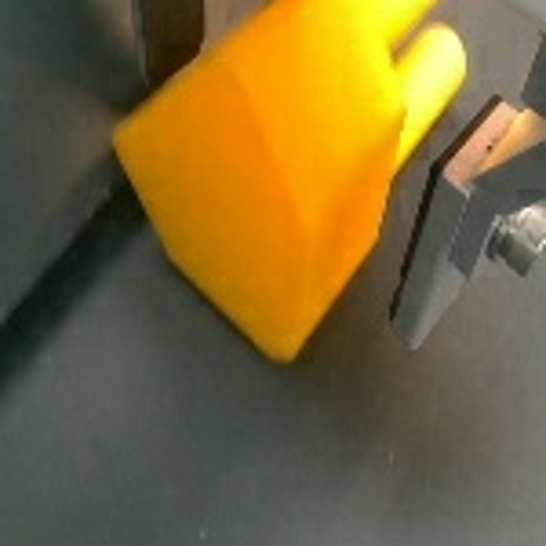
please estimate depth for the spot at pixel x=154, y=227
Looks like 0.165 m.
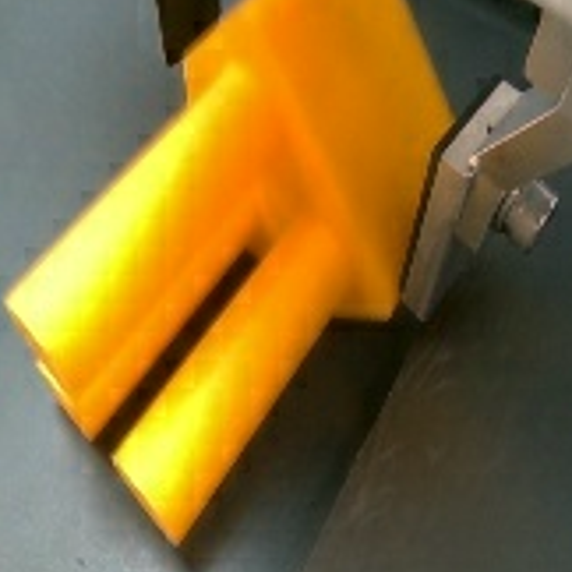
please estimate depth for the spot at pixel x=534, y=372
Looks like 0.112 m.
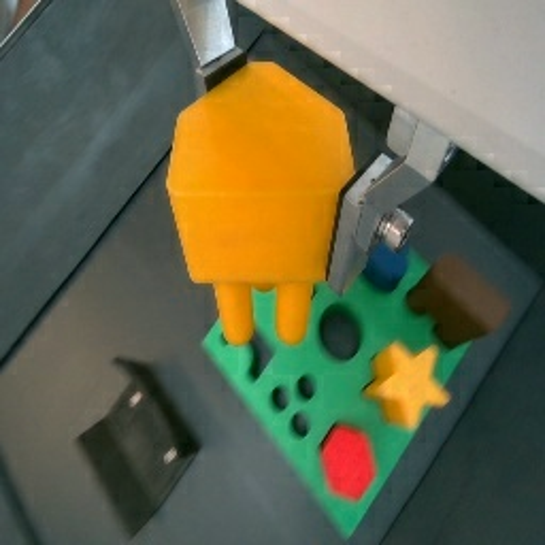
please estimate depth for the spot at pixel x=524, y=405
Looks like 0.347 m.
